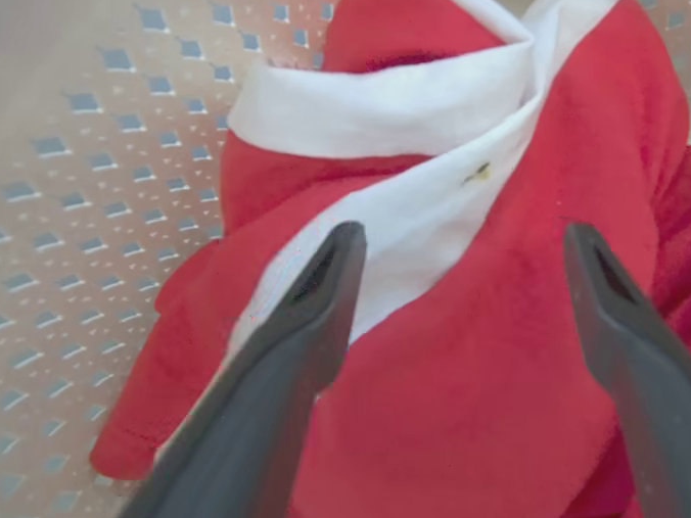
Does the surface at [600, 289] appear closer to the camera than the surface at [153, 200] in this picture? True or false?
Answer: true
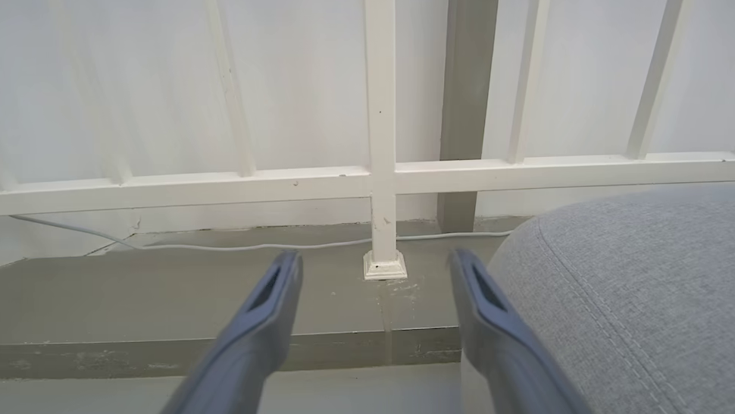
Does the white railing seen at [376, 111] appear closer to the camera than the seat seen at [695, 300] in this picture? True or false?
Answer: false
